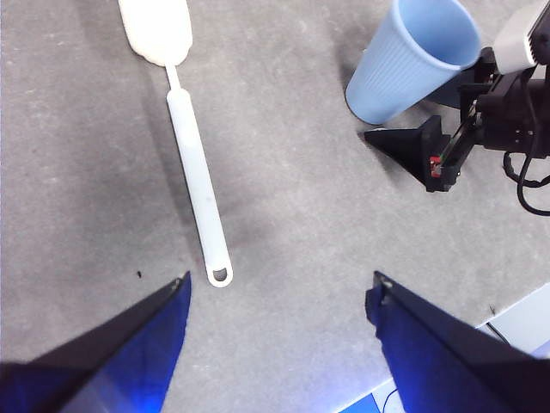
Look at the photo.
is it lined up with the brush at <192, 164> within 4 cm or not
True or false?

false

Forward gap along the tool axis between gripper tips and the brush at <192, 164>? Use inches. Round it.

approx. 8 in

